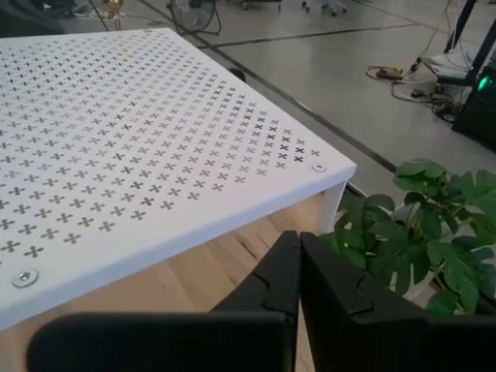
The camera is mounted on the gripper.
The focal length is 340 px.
> fingertips to the green plant under 10 centimetres?
No.
